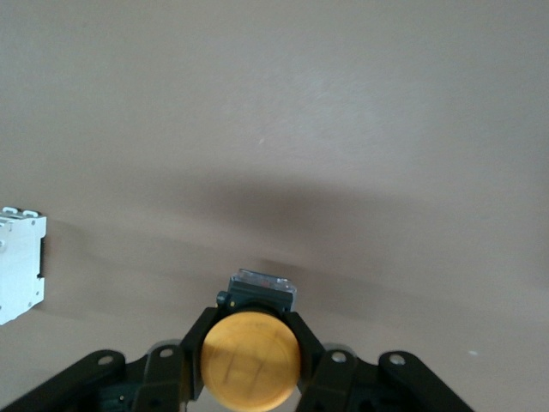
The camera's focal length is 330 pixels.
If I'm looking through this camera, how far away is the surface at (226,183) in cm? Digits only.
24.9

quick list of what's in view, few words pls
black gripper, round yellow-orange piece, white metal-looking part, plain greyish surface

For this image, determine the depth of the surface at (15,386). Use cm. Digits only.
29.2

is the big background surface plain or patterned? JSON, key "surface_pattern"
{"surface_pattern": "plain"}

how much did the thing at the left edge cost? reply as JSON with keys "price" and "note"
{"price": null, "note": "can't tell the price from a photo"}

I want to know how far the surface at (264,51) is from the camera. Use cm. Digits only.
23.2

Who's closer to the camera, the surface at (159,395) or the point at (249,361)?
surface at (159,395)

